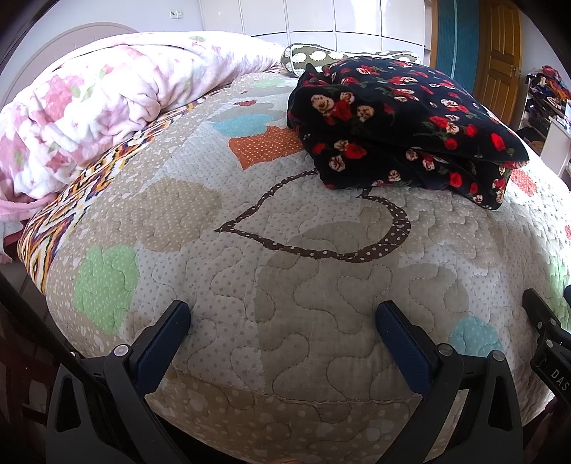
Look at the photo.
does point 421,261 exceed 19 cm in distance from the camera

No

